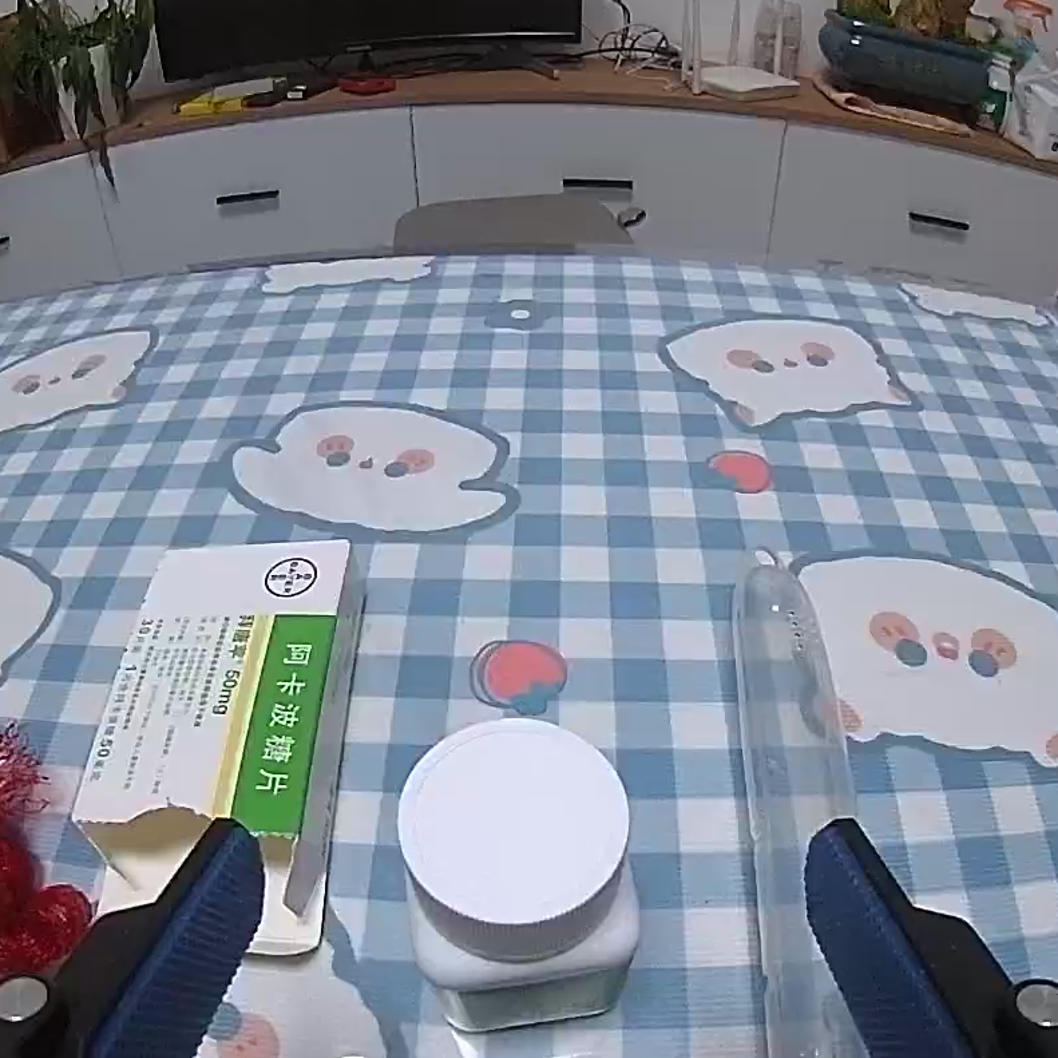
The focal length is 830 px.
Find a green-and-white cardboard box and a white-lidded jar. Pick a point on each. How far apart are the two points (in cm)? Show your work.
Green-and-white cardboard box: pixel (228, 698), depth ≈ 19.4 cm
White-lidded jar: pixel (510, 820), depth ≈ 12.6 cm
Difference in the image plane ≈ 7.4 cm
Depth difference = 19.4 - 12.6 = 6.8 cm
Distance = sqrt(difference in the image plane^2 + depth difference^2) = sqrt(7.4^2 + 6.8^2) = 10.0 cm
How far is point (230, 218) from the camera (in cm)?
119.6
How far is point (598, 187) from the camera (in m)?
1.158
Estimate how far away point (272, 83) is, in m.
1.105
